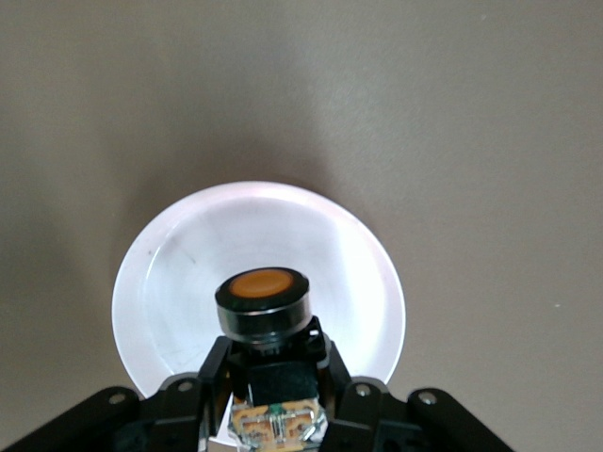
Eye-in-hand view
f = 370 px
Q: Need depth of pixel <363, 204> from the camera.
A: 23 cm
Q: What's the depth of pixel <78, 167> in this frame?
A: 22 cm
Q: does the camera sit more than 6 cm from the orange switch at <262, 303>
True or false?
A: true
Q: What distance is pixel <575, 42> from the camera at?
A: 21 cm
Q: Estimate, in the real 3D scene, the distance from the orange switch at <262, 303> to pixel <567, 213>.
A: 22 cm
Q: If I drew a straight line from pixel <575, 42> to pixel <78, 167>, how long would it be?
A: 31 cm
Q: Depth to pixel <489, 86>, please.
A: 22 cm
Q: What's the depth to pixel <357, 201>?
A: 23 cm
